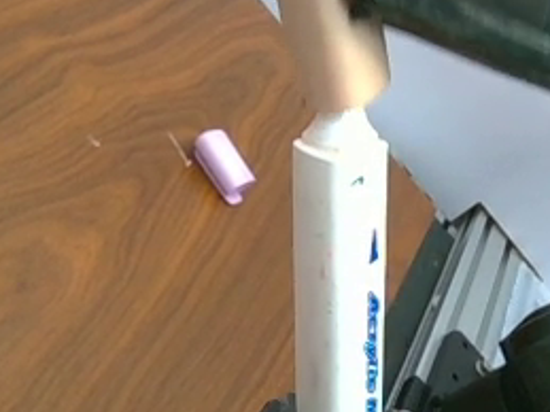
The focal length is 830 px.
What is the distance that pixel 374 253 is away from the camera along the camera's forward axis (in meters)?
0.11

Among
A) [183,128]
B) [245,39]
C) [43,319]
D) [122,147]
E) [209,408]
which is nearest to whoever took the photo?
[43,319]

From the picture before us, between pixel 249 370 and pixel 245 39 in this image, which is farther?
pixel 245 39

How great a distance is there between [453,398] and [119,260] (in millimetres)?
227

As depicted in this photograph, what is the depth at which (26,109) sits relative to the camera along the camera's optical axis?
0.45 m

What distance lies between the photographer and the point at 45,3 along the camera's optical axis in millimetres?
509

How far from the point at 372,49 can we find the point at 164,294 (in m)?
0.35

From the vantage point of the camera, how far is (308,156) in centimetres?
10.5

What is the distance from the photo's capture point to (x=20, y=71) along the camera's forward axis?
0.46 metres

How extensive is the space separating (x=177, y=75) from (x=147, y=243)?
0.15 metres

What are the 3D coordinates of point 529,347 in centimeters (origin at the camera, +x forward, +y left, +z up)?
(45.4, -14.5, -8.0)

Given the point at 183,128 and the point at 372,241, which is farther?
the point at 183,128

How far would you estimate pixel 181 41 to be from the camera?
584 millimetres

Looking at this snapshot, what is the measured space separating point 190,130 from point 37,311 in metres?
0.19

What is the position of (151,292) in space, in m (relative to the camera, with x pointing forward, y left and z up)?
(0.434, 0.062, -0.045)

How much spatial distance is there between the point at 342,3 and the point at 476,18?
18 mm

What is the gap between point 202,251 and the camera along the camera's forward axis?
1.574 ft

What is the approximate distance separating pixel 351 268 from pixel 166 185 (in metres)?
0.39

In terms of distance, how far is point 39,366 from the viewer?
0.37 m

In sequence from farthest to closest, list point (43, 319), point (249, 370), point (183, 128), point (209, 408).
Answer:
point (183, 128) → point (249, 370) → point (209, 408) → point (43, 319)

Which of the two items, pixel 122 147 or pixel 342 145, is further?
pixel 122 147

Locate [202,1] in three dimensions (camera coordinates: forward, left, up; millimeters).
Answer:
(635, 51, 148)

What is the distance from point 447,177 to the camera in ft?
2.53
